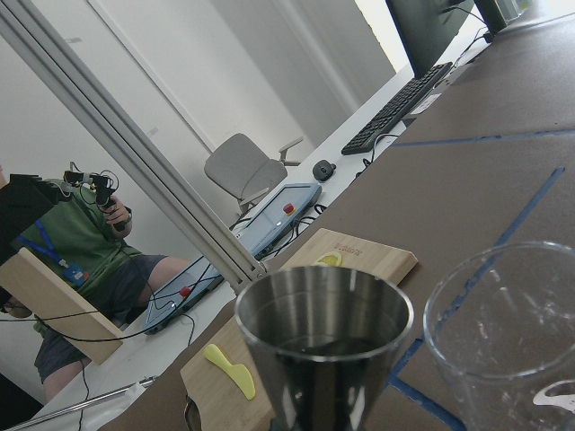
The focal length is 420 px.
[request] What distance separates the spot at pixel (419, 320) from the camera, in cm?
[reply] 44.8 centimeters
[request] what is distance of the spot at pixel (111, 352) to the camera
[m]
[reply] 1.246 meters
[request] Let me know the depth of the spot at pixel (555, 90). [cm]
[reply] 63.0 centimeters
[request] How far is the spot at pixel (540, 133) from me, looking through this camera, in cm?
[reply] 57.1 centimeters
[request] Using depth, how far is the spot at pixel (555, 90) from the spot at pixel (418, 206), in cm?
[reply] 27.5 centimeters
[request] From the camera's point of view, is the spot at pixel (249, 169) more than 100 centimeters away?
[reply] yes
